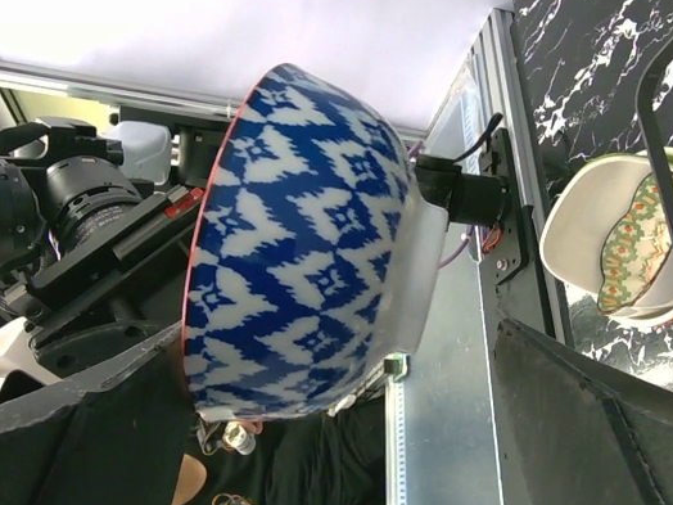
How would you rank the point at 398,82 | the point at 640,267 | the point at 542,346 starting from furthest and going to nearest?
the point at 398,82 > the point at 640,267 > the point at 542,346

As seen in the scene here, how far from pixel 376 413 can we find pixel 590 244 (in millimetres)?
860

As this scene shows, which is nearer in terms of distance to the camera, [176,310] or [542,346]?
[542,346]

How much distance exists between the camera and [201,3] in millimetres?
739

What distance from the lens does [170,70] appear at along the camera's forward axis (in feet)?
2.822

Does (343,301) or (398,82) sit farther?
(398,82)

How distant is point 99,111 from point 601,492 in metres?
0.997

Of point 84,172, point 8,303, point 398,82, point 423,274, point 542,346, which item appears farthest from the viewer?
point 398,82

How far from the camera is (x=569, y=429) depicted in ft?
0.310

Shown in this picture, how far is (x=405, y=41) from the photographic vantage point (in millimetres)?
787

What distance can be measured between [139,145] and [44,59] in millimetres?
532

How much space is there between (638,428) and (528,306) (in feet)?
1.637

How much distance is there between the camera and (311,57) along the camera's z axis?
2.708 feet

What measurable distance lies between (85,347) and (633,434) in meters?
0.206

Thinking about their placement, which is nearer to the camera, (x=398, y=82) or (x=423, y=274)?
(x=423, y=274)

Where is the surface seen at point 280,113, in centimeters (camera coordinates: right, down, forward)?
(-1.4, -3.4, 12.4)

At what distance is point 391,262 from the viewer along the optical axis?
13.2 cm

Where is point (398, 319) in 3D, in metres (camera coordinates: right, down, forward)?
(0.018, 0.019, 0.143)

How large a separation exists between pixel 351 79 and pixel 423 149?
0.206 meters

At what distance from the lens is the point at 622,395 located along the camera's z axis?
81 mm

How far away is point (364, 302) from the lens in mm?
128

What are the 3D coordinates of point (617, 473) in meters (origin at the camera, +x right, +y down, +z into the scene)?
(0.044, 0.035, 0.077)

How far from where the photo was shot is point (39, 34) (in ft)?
2.615
